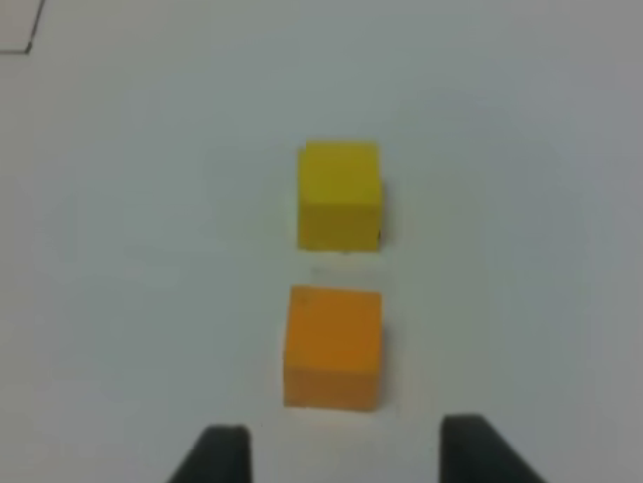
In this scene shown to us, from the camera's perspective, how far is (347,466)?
36.9cm

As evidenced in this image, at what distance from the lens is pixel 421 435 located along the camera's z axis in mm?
378

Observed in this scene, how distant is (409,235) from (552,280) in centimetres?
7.5

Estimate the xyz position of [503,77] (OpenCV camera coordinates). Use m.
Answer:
(0.110, -0.099, 0.520)

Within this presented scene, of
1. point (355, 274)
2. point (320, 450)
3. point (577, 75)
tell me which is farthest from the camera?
point (577, 75)

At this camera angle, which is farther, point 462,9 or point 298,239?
point 462,9

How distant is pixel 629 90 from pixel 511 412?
0.760 ft

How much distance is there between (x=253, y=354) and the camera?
40.1 cm

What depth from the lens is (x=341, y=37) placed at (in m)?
0.542

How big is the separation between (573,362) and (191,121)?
0.248 metres

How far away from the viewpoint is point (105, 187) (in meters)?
0.463

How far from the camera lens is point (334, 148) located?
427 mm

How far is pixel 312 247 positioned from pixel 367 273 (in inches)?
1.22

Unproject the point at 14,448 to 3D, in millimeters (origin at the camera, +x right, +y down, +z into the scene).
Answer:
(-133, 90, 372)

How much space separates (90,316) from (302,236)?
0.110 meters

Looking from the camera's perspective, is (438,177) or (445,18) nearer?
(438,177)

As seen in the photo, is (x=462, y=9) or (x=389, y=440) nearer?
(x=389, y=440)

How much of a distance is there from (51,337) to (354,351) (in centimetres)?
15.0

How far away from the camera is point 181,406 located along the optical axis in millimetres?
385

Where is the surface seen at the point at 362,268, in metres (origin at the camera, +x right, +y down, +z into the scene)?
(0.021, 0.014, 0.433)

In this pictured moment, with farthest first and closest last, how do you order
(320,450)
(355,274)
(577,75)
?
(577,75)
(355,274)
(320,450)

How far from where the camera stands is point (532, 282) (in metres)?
0.429

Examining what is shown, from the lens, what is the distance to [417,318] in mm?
415
